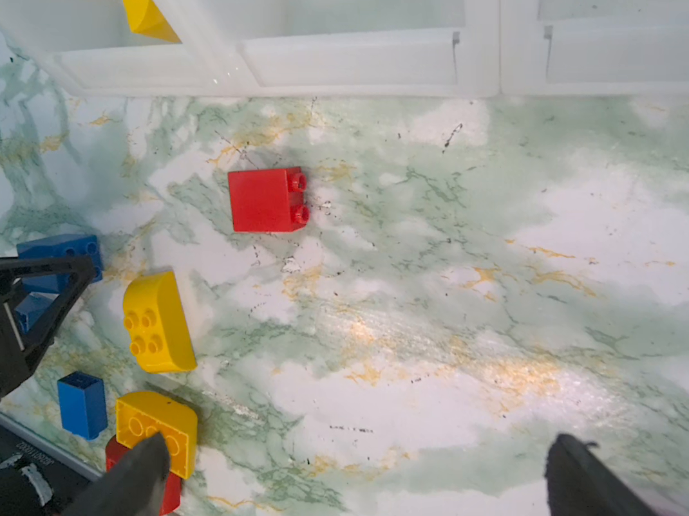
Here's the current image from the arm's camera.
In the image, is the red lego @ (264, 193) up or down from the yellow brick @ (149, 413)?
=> up
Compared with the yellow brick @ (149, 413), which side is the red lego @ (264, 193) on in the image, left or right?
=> right
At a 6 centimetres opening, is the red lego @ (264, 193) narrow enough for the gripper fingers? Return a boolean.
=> True
